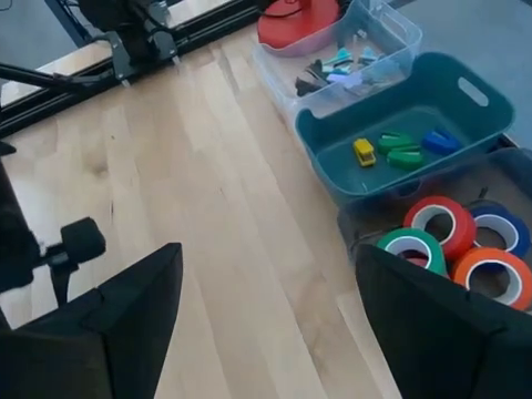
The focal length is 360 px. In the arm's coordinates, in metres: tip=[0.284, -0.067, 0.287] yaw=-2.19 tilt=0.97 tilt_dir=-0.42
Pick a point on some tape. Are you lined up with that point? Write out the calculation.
Tape: at (451, 237)
Where the gripper would land if it went straight down: (335, 378)
Gap right in the image: about 0.127 m
Gap up in the image: about 0.114 m
Image right, in the arm's axes = (cos(yaw), sin(yaw)) = (cos(-2.19), sin(-2.19)) = (-0.580, -0.814)
Image up, in the arm's axes = (-sin(yaw), cos(yaw)) = (0.814, -0.580)
Move = gap right * image right + gap up * image up = 0.127 * (-0.580, -0.814) + 0.114 * (0.814, -0.580) = (0.019, -0.169) m
Target = tip + move = (0.284, -0.067) + (0.019, -0.169) = (0.303, -0.236) m
Length of the move = sqrt(0.019^2 + (-0.169)^2) = 0.170 m
Lined up (within 0.02 m)? 0.170 >= 0.02, so no
